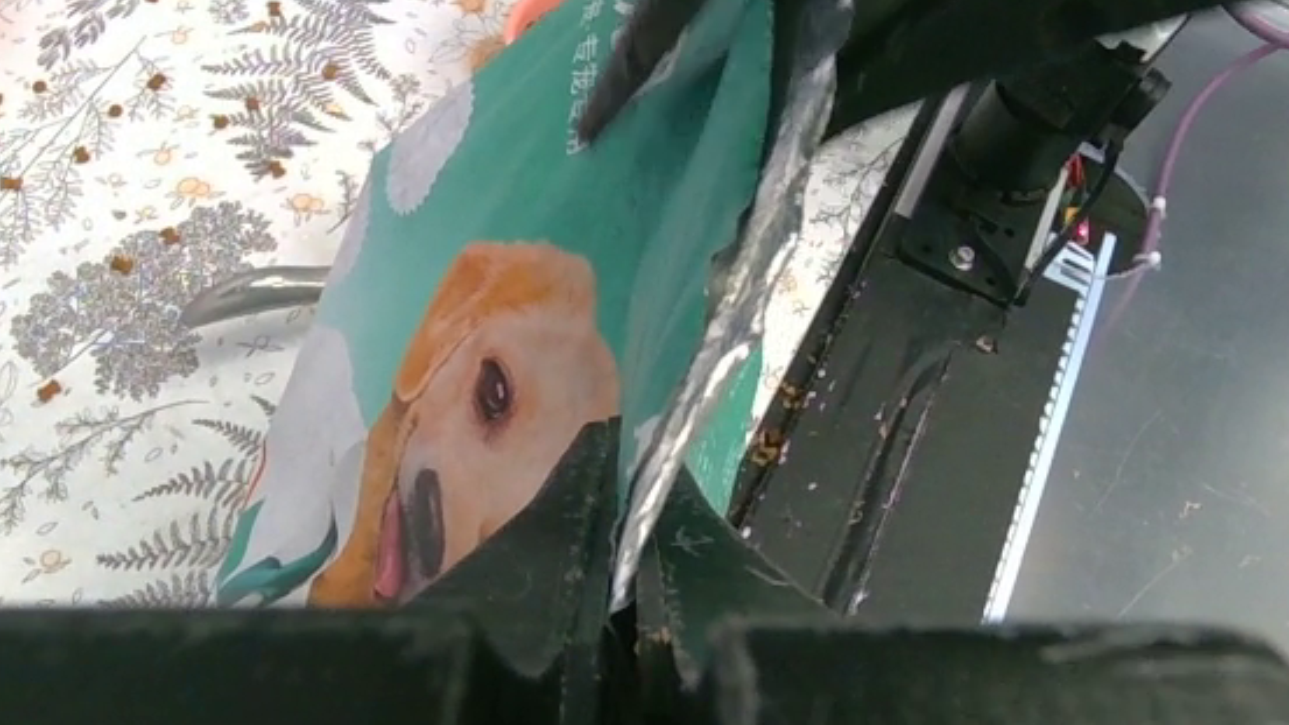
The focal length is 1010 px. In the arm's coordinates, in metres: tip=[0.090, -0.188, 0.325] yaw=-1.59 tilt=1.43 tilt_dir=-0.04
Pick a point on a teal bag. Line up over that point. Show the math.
Teal bag: pixel (513, 308)
Going straight down, the gripper lands at: (624, 446)
Error right in the picture ≈ -0.018 m
Error up in the picture ≈ 0.039 m
Picture right, in the arm's axes = (cos(yaw), sin(yaw)) = (cos(-1.59), sin(-1.59)) = (-0.019, -1.000)
Picture up, in the arm's axes = (-sin(yaw), cos(yaw)) = (1.000, -0.019)
Move = error right * picture right + error up * picture up = -0.018 * (-0.019, -1.000) + 0.039 * (1.000, -0.019) = (0.039, 0.017) m
Goal = tip + move = (0.090, -0.188) + (0.039, 0.017) = (0.129, -0.171) m
Length of the move = sqrt(0.039^2 + 0.017^2) = 0.043 m
Lined up before moving (within 0.02 m)? 0.043 >= 0.02, so no
